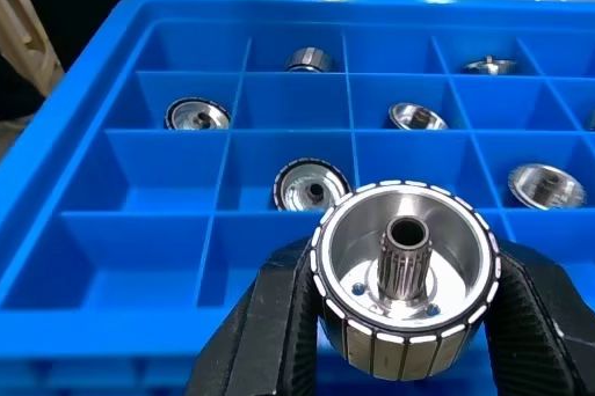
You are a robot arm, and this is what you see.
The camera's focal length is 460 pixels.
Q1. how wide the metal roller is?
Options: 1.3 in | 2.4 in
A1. 1.3 in

